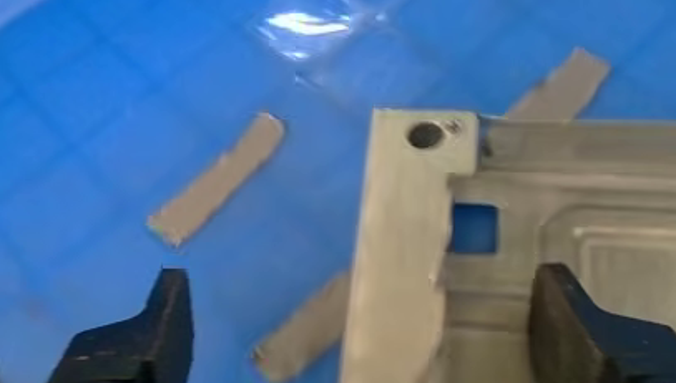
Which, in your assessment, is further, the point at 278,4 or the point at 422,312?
the point at 278,4

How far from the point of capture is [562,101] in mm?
213

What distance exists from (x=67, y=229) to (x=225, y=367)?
0.218ft

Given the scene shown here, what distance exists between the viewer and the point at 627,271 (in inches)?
6.96

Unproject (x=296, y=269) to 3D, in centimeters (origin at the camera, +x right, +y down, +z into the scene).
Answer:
(-1.1, 2.1, 19.0)

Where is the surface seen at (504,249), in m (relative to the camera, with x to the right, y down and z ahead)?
(0.041, 0.015, 0.181)

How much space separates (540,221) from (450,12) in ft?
0.283

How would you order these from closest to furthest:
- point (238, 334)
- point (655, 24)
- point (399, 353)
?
point (399, 353)
point (238, 334)
point (655, 24)

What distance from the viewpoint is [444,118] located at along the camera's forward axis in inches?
6.99

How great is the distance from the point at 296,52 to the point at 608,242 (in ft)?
0.371

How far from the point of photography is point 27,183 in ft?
0.712

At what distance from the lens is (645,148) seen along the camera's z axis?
0.187 meters

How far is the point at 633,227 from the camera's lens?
182 mm

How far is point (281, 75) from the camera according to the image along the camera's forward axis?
231 millimetres

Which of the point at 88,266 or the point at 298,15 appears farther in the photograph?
the point at 298,15

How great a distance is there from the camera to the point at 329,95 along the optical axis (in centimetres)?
22.4

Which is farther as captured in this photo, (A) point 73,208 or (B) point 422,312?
(A) point 73,208

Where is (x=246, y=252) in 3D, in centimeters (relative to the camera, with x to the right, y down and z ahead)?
(-2.5, 1.7, 19.5)

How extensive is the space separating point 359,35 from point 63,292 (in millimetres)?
121

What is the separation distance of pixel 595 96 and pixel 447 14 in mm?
55

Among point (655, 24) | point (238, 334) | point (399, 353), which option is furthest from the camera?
point (655, 24)

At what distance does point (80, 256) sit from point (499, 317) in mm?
115

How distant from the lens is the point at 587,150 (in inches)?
7.43
